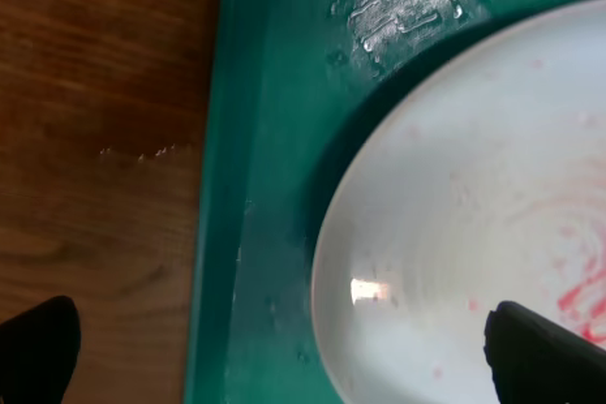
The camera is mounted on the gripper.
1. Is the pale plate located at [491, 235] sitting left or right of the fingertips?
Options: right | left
right
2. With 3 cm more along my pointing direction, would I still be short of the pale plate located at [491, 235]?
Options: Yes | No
Yes
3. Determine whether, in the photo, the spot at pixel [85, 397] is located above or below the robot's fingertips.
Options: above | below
below
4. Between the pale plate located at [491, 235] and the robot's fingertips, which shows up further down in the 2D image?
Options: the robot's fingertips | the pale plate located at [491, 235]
the robot's fingertips
